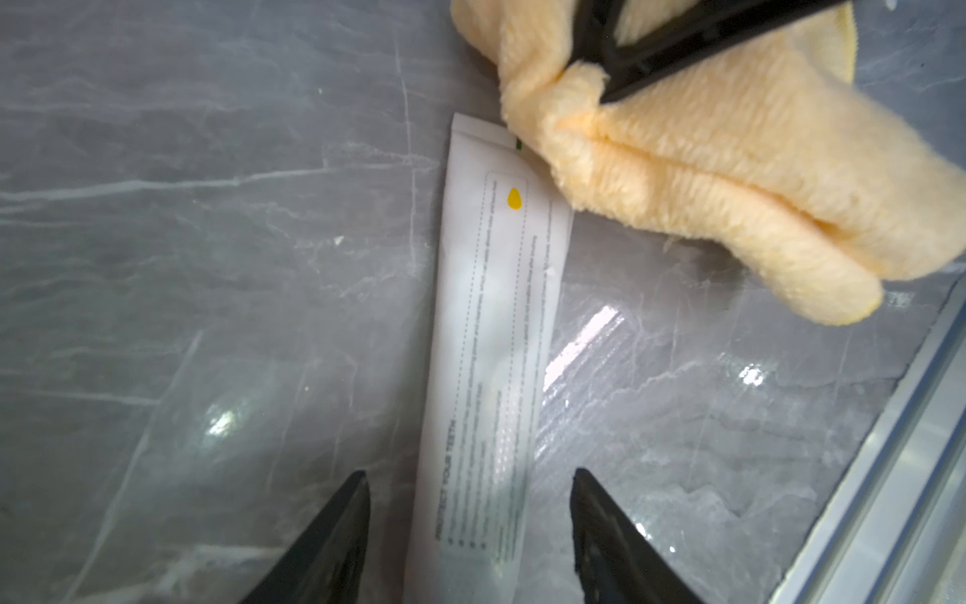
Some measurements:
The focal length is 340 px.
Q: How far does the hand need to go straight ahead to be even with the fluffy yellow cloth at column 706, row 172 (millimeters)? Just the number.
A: 29
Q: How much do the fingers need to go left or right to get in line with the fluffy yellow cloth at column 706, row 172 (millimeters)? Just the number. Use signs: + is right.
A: 59
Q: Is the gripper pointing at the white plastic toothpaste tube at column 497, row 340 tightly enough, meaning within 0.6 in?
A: no
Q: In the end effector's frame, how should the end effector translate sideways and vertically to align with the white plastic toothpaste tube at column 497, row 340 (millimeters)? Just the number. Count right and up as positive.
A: [6, 32]
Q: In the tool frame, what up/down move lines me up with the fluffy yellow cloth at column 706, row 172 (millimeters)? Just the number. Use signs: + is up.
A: 76
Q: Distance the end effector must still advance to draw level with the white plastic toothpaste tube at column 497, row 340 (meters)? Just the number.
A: 0.023
